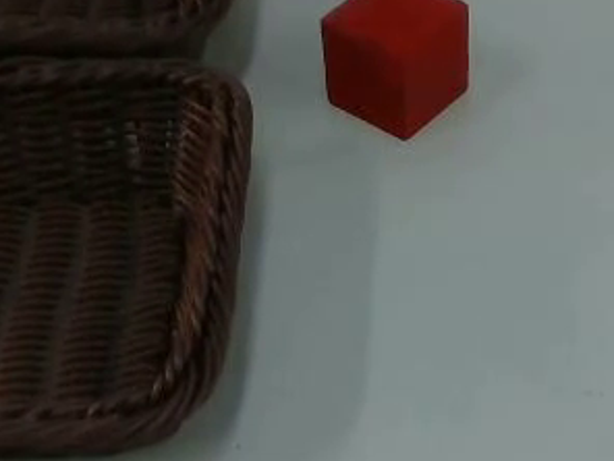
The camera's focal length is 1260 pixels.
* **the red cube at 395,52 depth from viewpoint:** 57 cm
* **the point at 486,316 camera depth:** 52 cm
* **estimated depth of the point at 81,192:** 56 cm
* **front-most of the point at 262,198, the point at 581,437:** the point at 581,437
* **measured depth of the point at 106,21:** 56 cm
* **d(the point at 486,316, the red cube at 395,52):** 13 cm
